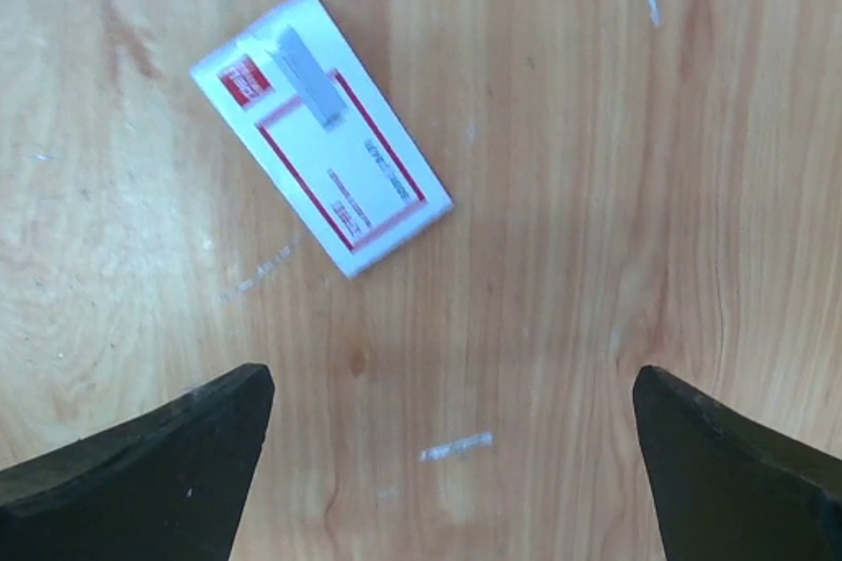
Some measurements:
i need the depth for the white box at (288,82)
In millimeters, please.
167 millimeters
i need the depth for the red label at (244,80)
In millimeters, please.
165 millimeters
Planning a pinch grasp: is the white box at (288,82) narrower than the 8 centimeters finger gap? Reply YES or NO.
YES
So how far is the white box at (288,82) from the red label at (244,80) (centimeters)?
1.1 centimeters
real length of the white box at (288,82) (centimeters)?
6.9 centimeters
